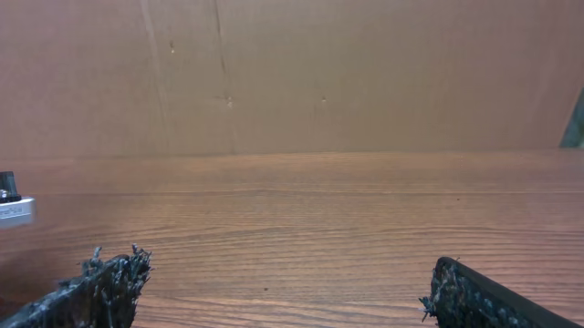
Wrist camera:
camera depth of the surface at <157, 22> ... 55.7 centimeters
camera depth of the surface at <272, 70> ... 57.7 centimeters
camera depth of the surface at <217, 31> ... 55.6 centimeters
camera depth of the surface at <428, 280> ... 31.2 centimeters
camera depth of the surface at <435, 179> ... 50.3 centimeters
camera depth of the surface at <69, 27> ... 57.2 centimeters
